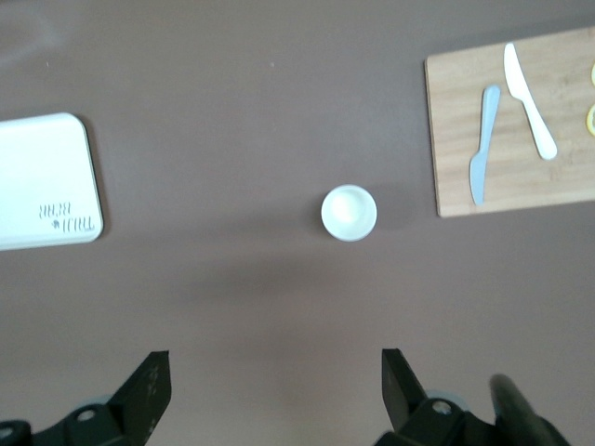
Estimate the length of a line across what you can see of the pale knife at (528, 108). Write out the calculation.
Actual span ≈ 17.3 cm
Endpoints: (504, 51), (550, 159)
Span in the image = sqrt((550 - 504)^2 + (159 - 51)^2) = 117 px
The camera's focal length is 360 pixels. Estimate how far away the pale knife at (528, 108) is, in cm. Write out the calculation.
Distance from the camera = focal length * actual span / span in the image = 360 * 17.3 / 117 = 53.2 cm
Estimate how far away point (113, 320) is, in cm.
65.9
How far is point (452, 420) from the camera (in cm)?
9.8
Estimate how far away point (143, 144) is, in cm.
60.0
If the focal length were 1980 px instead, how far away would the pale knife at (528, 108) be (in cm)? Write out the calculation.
Distance from the camera = focal length * actual span / span in the image = 1980 * 17.3 / 117 = 292.8 cm
